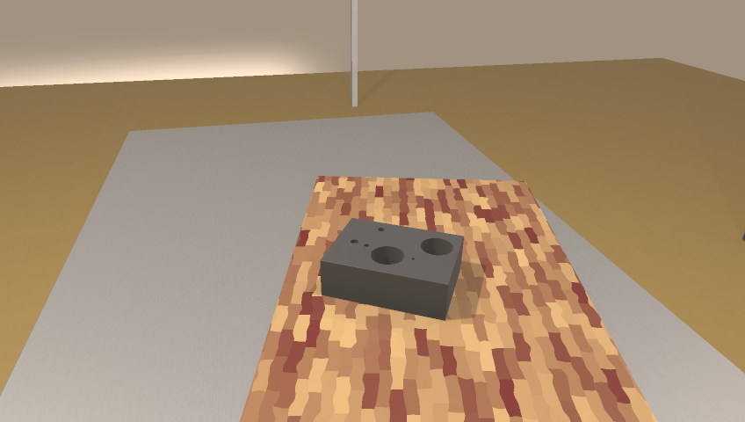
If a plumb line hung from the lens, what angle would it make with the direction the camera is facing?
~62 degrees
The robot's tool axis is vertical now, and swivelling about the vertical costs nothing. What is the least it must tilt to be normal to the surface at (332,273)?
~90 degrees
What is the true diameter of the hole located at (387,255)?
~1.7 inches
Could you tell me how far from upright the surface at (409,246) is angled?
~90 degrees
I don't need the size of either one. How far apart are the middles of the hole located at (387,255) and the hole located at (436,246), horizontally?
~2.7 inches
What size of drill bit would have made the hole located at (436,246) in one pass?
~1.7 inches
